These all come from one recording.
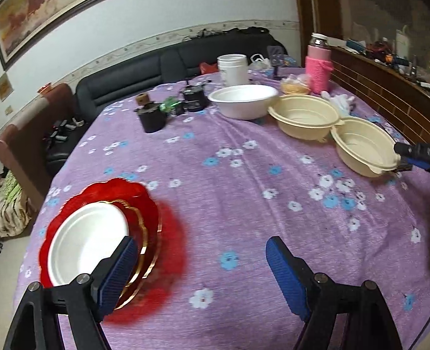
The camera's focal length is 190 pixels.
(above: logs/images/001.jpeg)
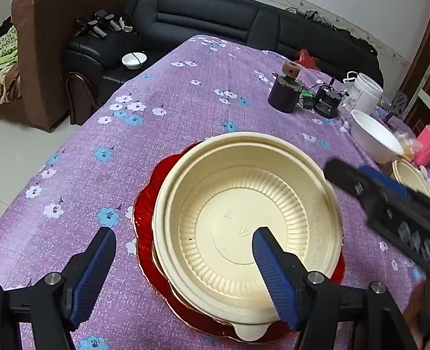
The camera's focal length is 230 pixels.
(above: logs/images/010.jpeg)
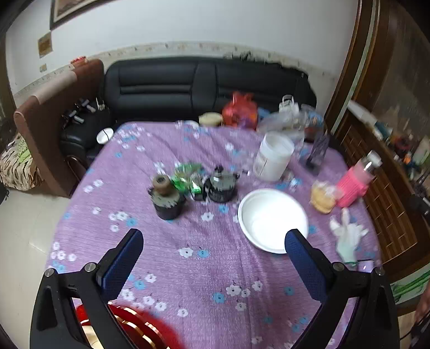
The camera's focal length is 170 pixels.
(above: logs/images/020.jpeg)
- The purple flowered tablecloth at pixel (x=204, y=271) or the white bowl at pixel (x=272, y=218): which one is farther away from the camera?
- The white bowl
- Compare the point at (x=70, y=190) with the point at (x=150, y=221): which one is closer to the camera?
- The point at (x=150, y=221)
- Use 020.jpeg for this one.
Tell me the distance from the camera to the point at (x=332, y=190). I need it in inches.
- Around 15.4 inches
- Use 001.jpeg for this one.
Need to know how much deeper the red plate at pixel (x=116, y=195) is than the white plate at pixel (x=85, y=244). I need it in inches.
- Around 1.7 inches
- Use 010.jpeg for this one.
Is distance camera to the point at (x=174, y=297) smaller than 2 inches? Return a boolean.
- False
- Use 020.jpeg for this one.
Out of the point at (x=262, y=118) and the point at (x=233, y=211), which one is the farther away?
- The point at (x=262, y=118)
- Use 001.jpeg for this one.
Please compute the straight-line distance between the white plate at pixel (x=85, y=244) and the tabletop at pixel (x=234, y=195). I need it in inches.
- Around 8.9 inches
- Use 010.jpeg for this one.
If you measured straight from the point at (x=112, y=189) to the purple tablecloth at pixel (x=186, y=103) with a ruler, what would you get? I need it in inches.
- Around 7.8 inches
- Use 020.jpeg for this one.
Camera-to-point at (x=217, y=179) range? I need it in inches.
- Around 14.2 inches
